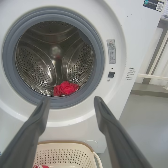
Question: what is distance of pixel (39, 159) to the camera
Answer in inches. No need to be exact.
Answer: 19

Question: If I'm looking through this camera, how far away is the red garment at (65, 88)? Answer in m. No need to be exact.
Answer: 0.48

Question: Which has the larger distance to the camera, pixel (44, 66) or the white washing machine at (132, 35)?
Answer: pixel (44, 66)

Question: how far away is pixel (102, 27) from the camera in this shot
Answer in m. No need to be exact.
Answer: 0.34

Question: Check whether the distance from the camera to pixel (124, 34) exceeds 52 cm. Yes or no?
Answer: No.

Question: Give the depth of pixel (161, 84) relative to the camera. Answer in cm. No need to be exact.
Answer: 166

